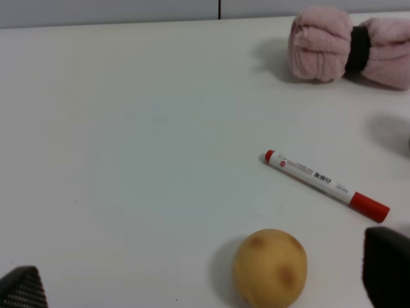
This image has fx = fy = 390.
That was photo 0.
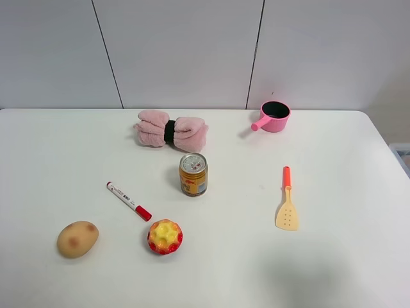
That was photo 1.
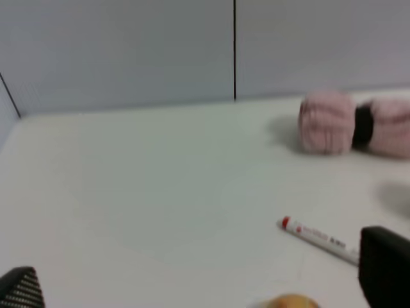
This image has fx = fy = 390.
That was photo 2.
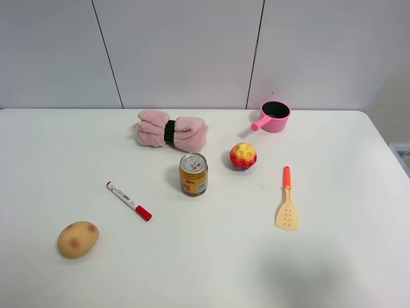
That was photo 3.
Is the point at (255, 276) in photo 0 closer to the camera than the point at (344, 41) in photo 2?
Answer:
Yep
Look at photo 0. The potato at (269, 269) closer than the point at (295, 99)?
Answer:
Yep
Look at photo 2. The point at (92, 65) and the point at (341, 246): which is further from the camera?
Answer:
point at (92, 65)
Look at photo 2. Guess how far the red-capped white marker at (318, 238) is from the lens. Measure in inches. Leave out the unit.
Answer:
19.0
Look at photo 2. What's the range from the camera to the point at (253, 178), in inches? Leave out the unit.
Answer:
23.3
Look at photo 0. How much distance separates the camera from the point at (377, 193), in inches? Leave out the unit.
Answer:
17.6
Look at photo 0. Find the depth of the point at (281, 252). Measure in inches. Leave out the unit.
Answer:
13.4
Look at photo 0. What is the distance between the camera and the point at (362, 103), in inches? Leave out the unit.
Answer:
21.5
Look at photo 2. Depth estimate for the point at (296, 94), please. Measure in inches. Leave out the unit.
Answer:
29.9
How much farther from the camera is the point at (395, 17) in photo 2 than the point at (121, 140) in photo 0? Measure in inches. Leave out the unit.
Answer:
6.7
